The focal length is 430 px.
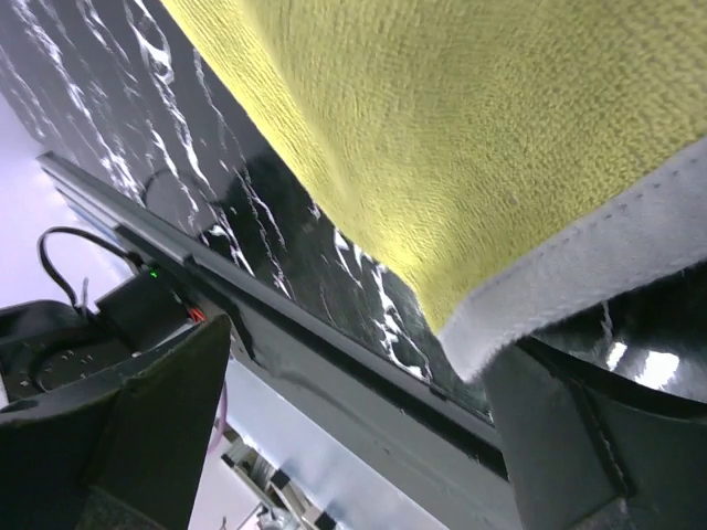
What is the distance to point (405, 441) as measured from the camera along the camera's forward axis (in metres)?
0.260

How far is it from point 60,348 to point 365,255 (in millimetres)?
266

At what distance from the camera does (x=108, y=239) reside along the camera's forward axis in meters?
0.525

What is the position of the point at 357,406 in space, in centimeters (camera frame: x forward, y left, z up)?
(28.2, 0.0, -8.9)

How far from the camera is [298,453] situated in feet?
1.694

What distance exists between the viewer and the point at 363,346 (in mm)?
227

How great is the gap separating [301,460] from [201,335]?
47.4 centimetres

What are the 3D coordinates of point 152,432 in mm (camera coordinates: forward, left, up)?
(94, 45, -36)

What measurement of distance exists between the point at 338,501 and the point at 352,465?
201mm

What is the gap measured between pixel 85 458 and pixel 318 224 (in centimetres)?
12.7

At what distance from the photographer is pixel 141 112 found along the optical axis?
0.237 metres

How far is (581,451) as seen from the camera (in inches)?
3.21

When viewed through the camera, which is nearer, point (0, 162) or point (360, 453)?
point (360, 453)

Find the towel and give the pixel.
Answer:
(464, 144)

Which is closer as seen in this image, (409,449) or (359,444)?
(409,449)

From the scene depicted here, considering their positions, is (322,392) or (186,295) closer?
(322,392)

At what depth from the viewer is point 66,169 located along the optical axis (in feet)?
1.520

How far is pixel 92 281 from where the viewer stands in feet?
2.145
